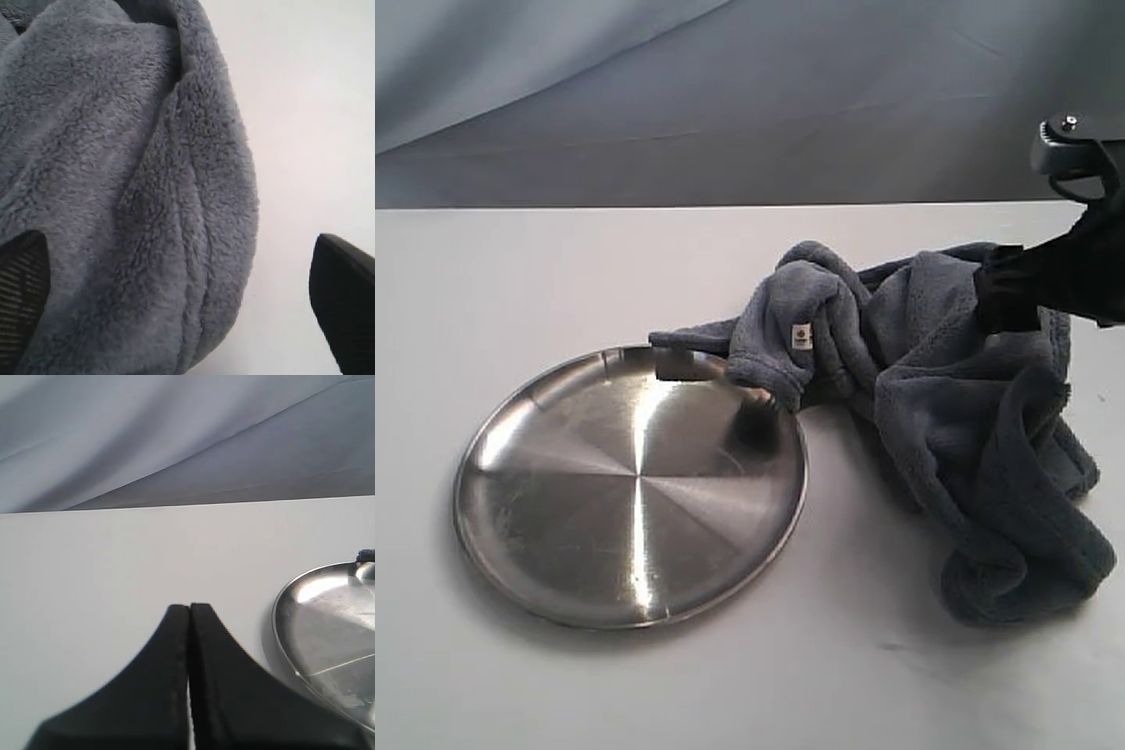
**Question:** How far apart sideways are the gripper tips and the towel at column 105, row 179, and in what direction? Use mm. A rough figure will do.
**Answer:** It's 25 millimetres left.

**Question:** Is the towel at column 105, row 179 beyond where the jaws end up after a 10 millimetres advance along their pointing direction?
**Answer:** Yep

